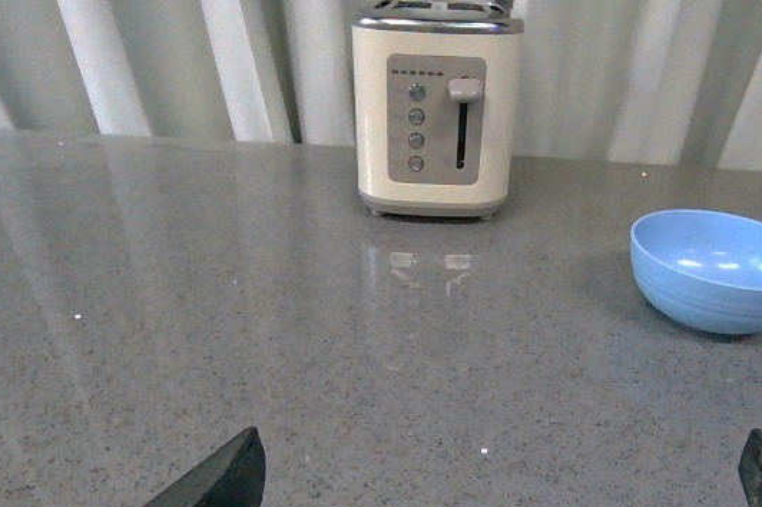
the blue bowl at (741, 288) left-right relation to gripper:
right
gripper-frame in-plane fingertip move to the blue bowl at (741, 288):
18cm to the right / 9cm down
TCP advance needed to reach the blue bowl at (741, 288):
25cm
